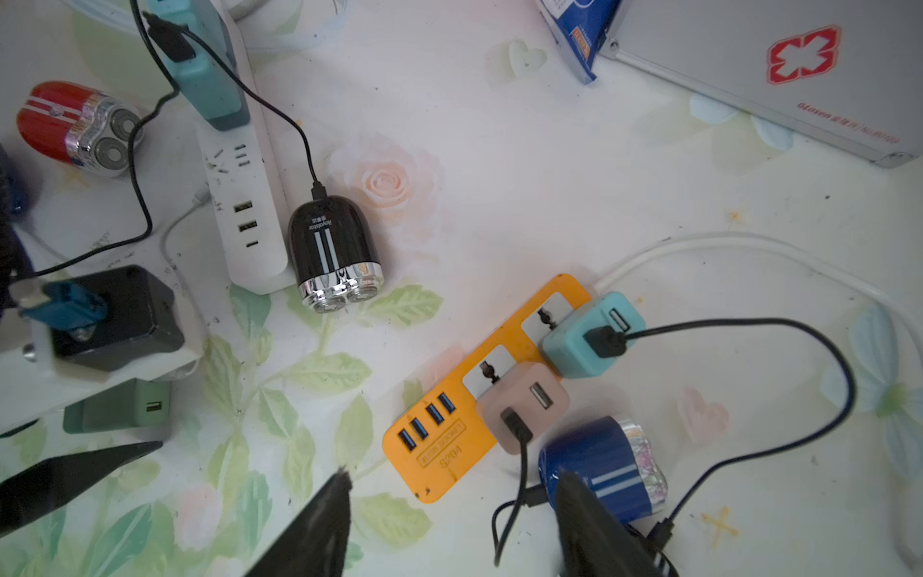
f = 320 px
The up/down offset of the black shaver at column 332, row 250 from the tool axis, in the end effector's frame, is 2.1 centimetres up.
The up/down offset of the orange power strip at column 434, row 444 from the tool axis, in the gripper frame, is 7.3 centimetres down.
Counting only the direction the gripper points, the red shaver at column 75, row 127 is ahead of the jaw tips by 19.2 centimetres.
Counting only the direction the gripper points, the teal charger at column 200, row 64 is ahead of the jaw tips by 16.6 centimetres.
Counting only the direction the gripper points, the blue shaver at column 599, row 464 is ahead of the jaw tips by 7.1 centimetres.
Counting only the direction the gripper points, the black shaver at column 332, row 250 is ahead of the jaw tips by 14.2 centimetres.
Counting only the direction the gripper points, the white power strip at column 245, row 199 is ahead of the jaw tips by 16.8 centimetres.
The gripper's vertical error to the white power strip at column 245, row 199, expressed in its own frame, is 4.7 centimetres up.
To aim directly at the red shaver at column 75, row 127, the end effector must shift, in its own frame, up.
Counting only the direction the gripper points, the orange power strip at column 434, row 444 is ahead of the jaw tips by 7.8 centimetres.
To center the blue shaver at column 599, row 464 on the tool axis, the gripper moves 8.7 centimetres right and 7.9 centimetres down.
